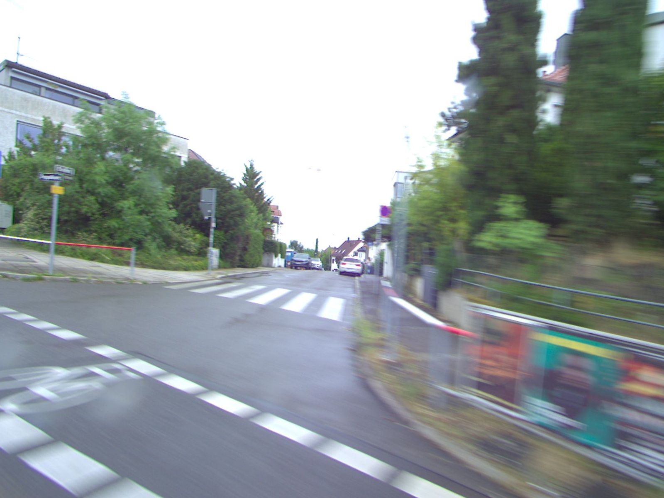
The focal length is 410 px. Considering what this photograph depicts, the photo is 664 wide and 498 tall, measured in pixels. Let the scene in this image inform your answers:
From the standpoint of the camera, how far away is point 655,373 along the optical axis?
2.69m

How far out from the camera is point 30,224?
1724 cm

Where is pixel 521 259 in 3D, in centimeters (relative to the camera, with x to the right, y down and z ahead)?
(303, 16, 637)

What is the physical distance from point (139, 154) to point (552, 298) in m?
18.1

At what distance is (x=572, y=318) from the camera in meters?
4.93

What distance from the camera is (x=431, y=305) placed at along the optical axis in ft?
35.9

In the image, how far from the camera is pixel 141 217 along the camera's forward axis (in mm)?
18413

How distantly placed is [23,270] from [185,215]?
1270 centimetres

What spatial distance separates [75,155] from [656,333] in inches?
873

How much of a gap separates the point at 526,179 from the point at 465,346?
10.1 feet

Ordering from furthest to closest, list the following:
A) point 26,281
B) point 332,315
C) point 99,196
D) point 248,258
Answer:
point 248,258
point 99,196
point 26,281
point 332,315

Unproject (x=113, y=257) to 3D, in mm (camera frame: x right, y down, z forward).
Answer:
(-8291, 308, 16026)

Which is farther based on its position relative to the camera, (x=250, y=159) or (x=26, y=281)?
(x=250, y=159)

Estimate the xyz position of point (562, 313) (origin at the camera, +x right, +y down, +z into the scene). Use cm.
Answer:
(295, 80, 506)

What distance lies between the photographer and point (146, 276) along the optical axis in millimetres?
14703

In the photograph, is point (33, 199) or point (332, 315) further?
point (33, 199)

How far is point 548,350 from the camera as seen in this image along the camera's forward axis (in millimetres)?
3265

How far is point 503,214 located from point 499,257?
1.36 m

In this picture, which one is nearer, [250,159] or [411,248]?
[411,248]

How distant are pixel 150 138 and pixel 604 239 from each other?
17851mm

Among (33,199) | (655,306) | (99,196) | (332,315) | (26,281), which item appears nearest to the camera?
(655,306)

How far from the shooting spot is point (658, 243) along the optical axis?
20.0 ft

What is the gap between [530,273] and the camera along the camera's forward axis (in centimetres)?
574
